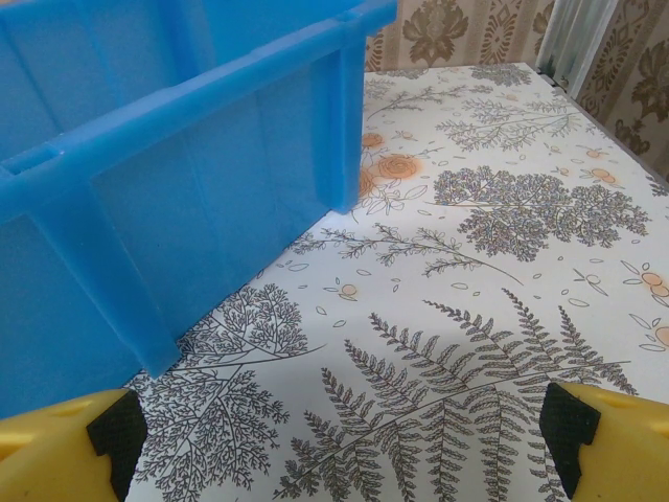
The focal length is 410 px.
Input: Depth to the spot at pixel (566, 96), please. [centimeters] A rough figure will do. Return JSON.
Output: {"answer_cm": 36}
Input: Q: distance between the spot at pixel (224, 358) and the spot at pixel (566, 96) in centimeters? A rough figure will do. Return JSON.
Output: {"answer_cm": 36}
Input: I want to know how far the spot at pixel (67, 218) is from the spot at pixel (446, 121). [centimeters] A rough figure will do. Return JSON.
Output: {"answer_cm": 29}
